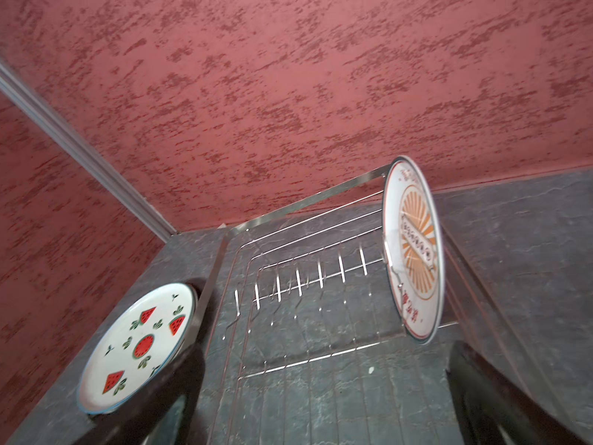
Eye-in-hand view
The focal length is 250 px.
- Taking x to grow rightward, would the offset dx = x_object - x_centre for the white orange-sunburst plate at (412, 232) be negative or positive?
- Positive.
- Nudging the white orange-sunburst plate at (412, 232) so it sits nearer the image's vertical centre line means moving it which way, right or left?
- Left.
